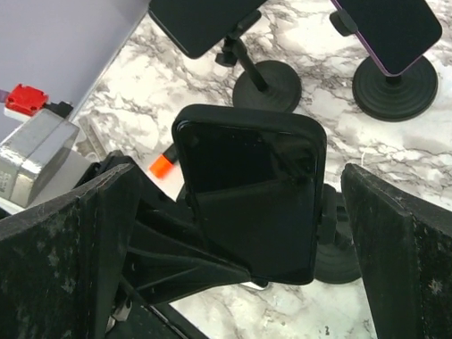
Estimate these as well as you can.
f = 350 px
To slip past the stand near (397, 98) without contact, should the gripper travel along the right or left part of the frame?
A) left
B) right
-> A) left
If the stand near (397, 98) were pushed a little toward the right edge of the frame, would it get farther from the centre?
A) yes
B) no
-> A) yes
Is the black phone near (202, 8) inside a full-height crop that spans from the image's left edge to the gripper?
A) yes
B) no
-> A) yes
